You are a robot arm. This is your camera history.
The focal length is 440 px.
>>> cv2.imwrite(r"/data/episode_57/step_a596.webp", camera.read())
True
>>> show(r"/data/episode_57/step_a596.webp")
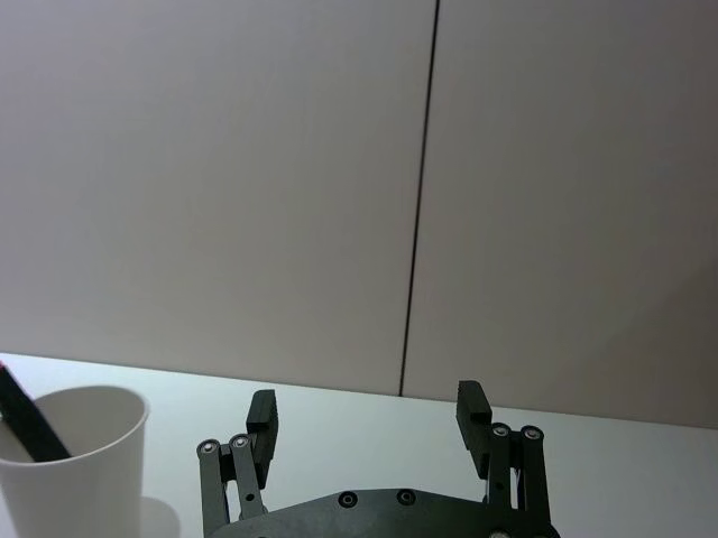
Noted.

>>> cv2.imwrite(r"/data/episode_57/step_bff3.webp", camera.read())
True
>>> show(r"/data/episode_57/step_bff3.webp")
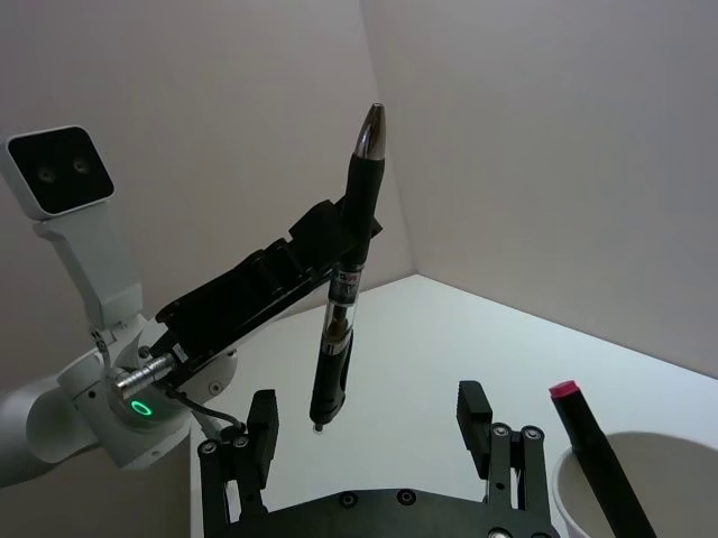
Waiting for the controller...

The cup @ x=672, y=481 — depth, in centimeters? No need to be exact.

22

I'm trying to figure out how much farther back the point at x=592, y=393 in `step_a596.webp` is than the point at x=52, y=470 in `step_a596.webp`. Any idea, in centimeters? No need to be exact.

27

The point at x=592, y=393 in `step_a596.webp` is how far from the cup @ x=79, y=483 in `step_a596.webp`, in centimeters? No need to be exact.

51

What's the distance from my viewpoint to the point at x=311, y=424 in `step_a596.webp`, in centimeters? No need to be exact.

48

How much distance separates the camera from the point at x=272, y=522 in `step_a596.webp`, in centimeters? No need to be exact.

10

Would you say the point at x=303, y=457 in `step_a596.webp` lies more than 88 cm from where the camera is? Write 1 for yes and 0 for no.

0

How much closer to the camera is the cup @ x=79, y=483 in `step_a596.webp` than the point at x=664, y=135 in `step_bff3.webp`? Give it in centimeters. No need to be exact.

15

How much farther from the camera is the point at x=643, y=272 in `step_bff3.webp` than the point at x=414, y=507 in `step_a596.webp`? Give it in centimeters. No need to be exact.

36

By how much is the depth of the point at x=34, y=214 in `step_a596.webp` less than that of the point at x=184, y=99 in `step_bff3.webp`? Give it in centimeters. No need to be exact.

18

